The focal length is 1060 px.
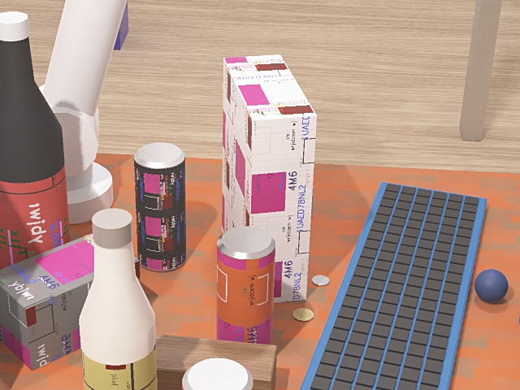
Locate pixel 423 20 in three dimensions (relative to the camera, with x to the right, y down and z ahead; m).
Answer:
(0.659, -0.701, 4.257)

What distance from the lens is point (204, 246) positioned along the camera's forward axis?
118.9 centimetres

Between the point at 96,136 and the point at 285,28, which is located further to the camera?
the point at 285,28

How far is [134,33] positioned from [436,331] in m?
3.178

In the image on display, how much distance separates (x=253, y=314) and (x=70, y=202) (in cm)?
33.1

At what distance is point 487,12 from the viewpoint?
3125mm

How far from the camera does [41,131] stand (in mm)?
989

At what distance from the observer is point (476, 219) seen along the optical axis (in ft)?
4.027

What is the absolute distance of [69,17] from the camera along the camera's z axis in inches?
44.33

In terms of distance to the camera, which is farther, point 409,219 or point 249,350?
point 409,219

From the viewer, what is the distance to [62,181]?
1031 mm

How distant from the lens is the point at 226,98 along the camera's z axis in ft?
3.659

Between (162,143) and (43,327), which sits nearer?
(43,327)

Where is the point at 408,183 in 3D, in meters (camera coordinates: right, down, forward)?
(0.186, -0.015, 1.327)

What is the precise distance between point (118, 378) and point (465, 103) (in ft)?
8.569

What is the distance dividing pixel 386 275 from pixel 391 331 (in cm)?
9.3

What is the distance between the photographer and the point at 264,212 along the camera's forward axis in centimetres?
103.9
